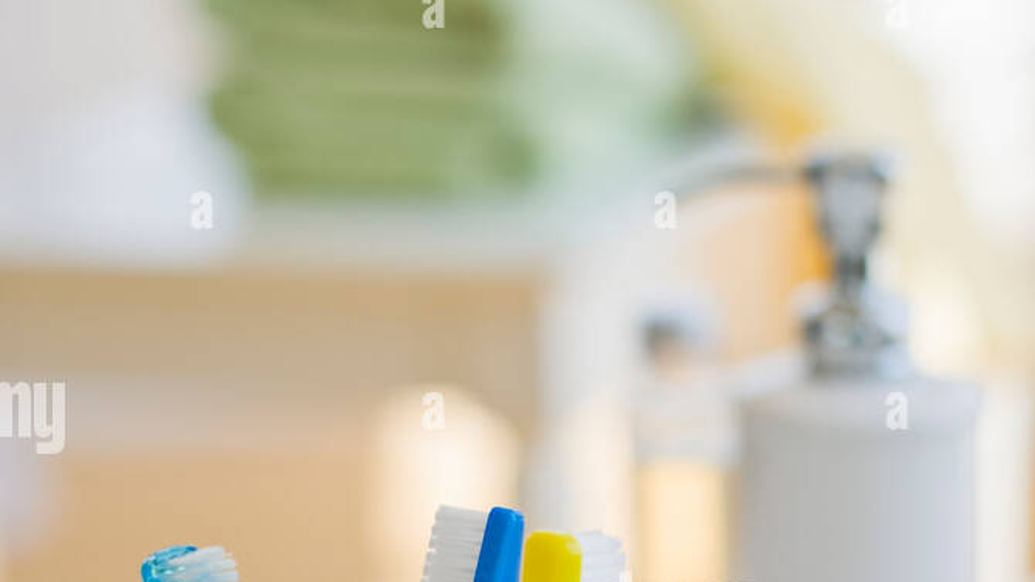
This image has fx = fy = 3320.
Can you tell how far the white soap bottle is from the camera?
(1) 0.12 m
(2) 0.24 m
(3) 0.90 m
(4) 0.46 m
3

